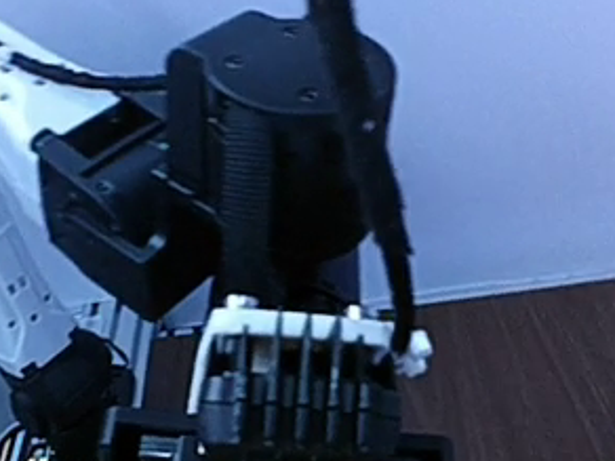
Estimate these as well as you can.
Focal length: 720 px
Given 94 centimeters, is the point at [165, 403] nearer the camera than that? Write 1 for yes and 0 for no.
1
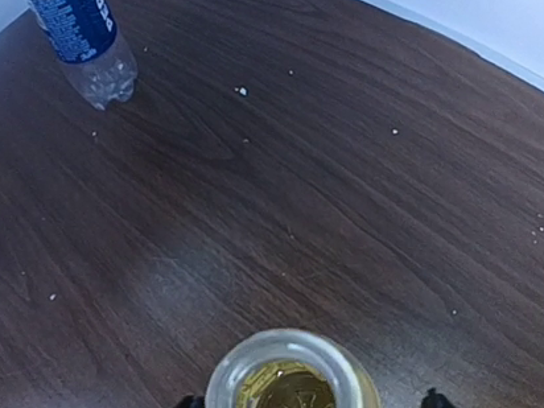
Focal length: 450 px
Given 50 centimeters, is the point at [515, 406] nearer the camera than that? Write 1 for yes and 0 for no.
1
